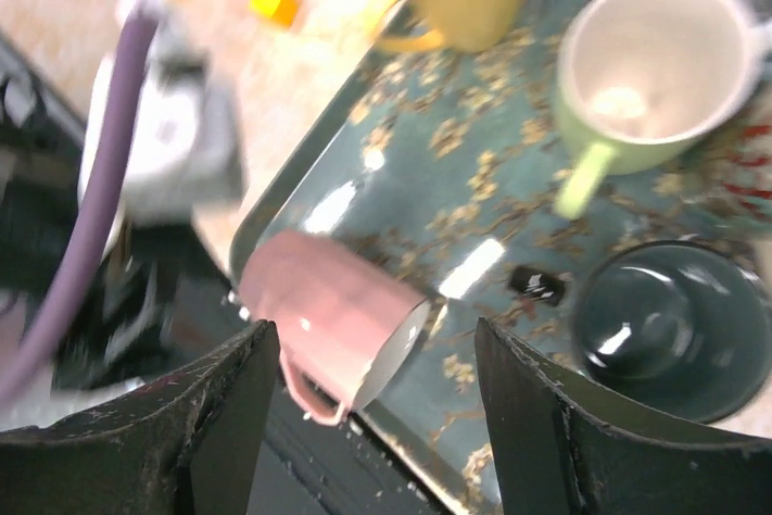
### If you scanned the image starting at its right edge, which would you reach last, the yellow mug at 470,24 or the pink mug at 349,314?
The pink mug.

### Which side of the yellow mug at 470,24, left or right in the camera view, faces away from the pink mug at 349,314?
Right.

